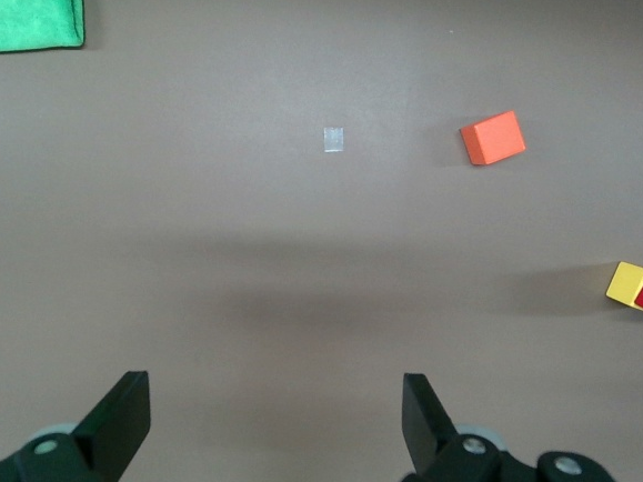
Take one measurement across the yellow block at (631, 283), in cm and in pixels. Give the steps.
Actual span ≈ 4.9 cm
Endpoints: (625, 303), (637, 266)
Apparent span = √((637 − 625)² + (303 − 266)²) = 39 px
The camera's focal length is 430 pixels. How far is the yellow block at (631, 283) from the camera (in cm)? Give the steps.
Distance = focal length × actual span / apparent span = 430 × 4.9 / 39 = 54.0 cm
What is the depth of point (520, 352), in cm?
58.4
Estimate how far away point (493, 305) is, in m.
0.576
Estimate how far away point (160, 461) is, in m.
0.616
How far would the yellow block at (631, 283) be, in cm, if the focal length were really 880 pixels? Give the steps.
Distance = focal length × actual span / apparent span = 880 × 4.9 / 39 = 110.6 cm
